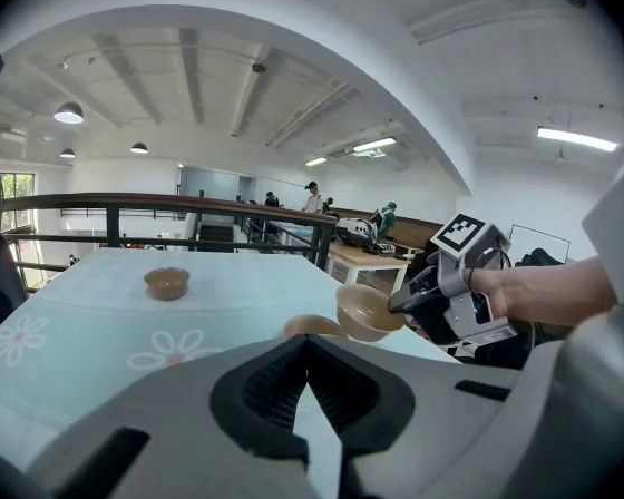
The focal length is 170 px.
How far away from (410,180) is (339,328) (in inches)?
202.37

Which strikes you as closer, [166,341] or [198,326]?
[166,341]

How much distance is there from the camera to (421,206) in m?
3.920

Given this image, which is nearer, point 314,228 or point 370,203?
point 314,228

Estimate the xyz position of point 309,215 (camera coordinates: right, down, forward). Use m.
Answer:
(-0.017, -0.215, 1.047)

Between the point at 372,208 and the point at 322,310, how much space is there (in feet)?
17.165

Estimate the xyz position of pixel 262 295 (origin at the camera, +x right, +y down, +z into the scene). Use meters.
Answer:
(-0.139, 0.130, 0.450)

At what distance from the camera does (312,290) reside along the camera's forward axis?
54.9 centimetres

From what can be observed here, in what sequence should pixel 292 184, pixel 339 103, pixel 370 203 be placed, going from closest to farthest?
pixel 339 103 → pixel 370 203 → pixel 292 184

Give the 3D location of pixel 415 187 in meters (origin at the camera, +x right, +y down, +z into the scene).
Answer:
(2.805, -1.682, 4.072)

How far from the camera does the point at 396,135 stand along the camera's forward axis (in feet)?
10.424

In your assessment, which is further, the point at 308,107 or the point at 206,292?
the point at 308,107

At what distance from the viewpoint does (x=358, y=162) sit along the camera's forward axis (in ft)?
18.208

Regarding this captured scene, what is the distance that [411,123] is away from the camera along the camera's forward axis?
1.358 meters

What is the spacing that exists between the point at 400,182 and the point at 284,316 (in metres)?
5.249

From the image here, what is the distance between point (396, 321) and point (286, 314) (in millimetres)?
250

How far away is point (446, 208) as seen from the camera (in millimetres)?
3410

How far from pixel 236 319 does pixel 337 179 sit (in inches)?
266.29

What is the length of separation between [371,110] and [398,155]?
1.548 metres

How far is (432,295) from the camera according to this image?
20.0cm

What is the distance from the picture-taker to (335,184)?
6.364m

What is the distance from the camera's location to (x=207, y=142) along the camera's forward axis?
14.812 ft

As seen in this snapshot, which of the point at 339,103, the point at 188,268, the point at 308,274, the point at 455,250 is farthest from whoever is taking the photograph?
the point at 339,103
